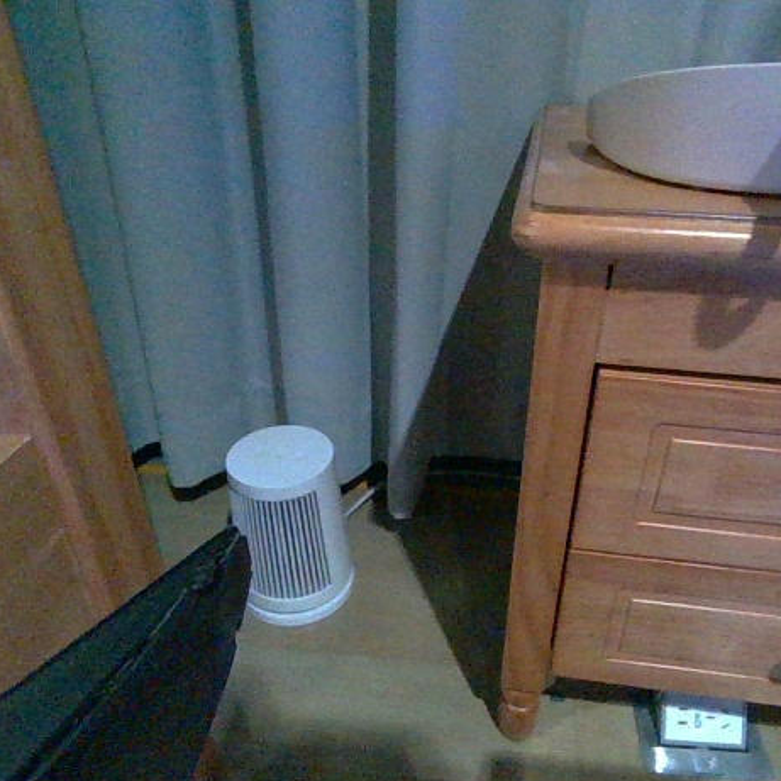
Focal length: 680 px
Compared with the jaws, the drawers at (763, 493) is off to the right.
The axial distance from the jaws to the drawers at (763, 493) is 26.1 centimeters.
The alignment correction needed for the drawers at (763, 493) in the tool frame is 18.2 centimeters right and 18.2 centimeters down.
